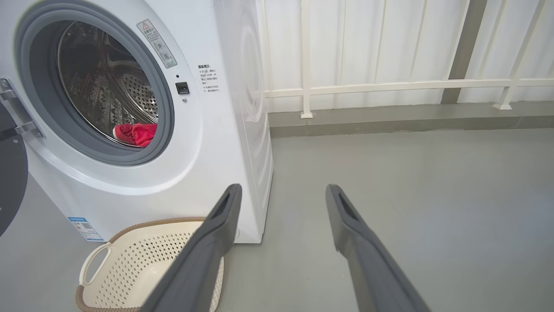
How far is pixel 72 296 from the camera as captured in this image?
0.56m

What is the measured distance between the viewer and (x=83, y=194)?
0.56 m

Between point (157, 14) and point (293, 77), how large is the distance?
3.474 ft

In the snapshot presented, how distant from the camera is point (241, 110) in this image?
45.2 cm

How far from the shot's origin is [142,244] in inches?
22.94

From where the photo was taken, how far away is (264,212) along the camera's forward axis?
68.0 centimetres

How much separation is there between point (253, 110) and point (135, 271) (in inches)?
21.62

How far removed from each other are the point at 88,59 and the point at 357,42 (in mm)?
1225

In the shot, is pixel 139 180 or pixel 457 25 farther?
pixel 457 25

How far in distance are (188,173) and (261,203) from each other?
238 millimetres

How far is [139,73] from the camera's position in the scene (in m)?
0.72

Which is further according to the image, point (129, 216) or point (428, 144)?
point (428, 144)

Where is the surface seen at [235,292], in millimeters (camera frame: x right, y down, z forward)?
(-103, 299, 537)

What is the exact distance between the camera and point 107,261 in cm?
50.4

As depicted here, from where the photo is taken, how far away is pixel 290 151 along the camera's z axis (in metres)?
1.14

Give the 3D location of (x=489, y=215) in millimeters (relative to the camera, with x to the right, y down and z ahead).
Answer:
(673, 126, 641)

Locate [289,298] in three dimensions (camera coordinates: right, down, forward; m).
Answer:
(0.032, 0.300, 0.512)

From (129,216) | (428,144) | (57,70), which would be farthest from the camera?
(428,144)

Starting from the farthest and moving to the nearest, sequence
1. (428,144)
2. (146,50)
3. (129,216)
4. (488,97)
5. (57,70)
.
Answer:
(488,97) → (428,144) → (129,216) → (57,70) → (146,50)

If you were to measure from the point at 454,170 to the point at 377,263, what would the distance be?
1.05 meters

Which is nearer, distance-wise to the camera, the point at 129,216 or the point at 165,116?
the point at 165,116

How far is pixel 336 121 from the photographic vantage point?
1.24m

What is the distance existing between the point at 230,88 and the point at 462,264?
2.299 feet
